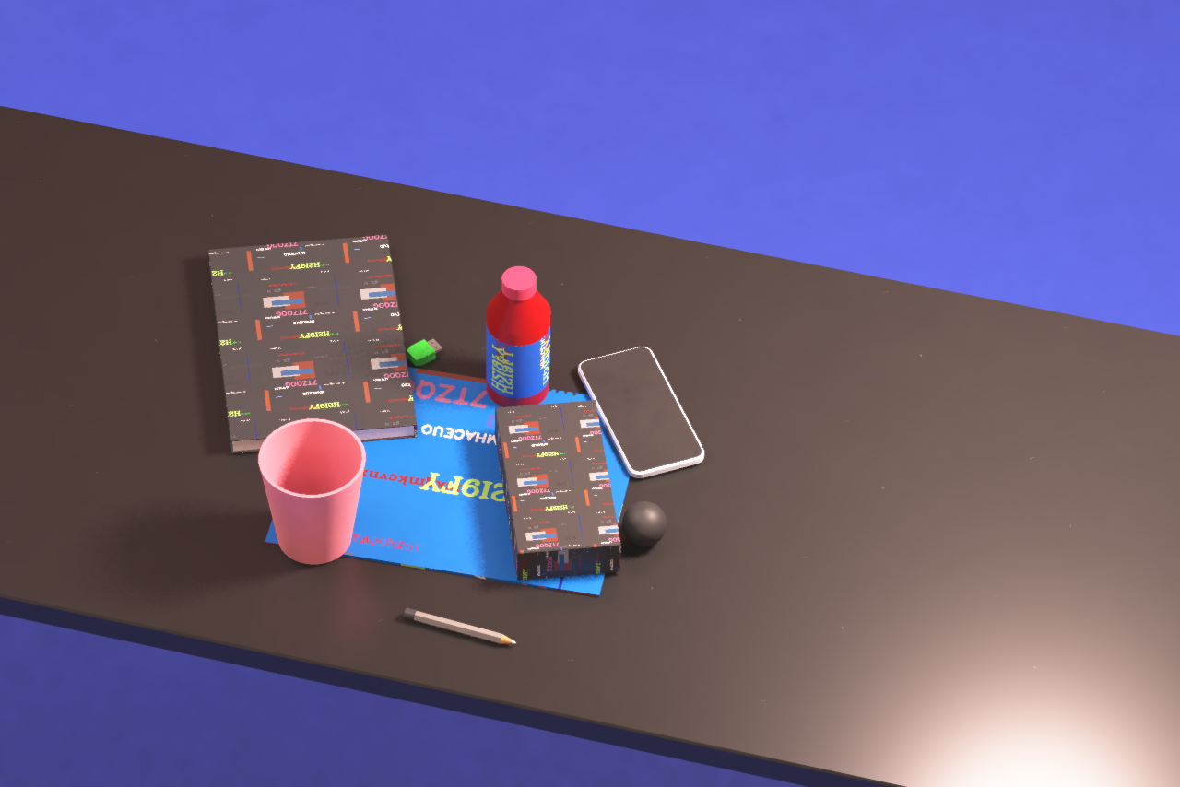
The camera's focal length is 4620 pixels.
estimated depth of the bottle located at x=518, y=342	4.1 m
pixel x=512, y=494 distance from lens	4.0 m
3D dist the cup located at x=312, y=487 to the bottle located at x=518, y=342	0.2 m
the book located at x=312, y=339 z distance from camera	4.2 m
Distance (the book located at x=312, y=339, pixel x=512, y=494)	0.3 m
